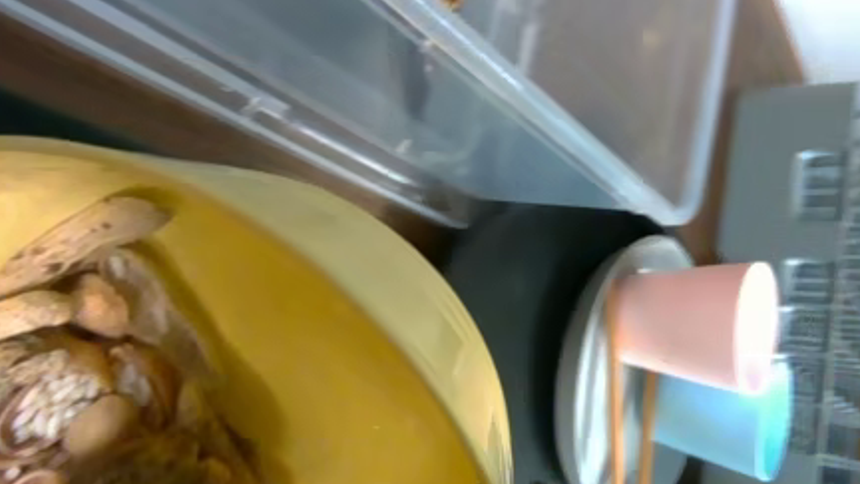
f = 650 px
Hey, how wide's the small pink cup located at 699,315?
6.2 centimeters
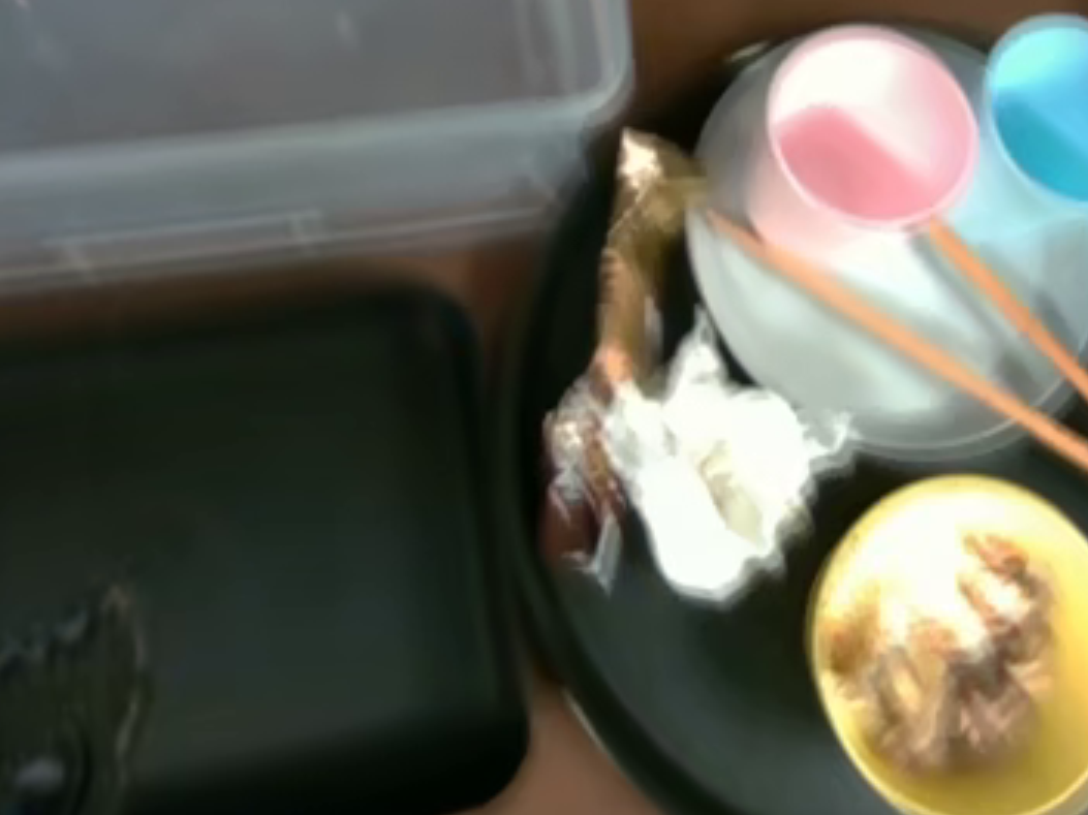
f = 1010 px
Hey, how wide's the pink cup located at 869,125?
7.9 centimeters
